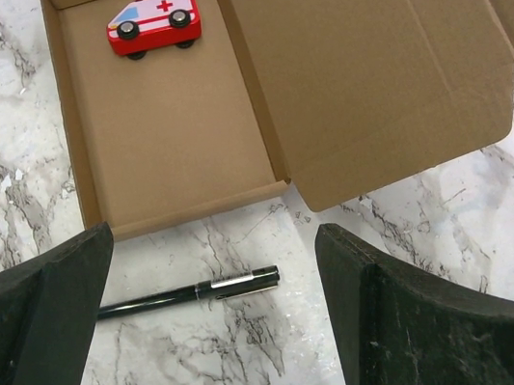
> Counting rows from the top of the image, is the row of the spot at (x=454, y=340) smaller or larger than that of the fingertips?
larger
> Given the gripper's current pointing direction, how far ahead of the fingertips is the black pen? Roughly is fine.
around 3 cm
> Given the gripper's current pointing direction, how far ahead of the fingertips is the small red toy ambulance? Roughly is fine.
around 19 cm
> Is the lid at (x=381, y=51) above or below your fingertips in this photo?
above
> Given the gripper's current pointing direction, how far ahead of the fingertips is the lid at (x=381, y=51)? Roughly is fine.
around 9 cm
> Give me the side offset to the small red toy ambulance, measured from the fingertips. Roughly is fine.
4 cm to the left
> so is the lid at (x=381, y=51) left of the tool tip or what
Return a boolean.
false
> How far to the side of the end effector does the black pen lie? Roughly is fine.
3 cm to the right
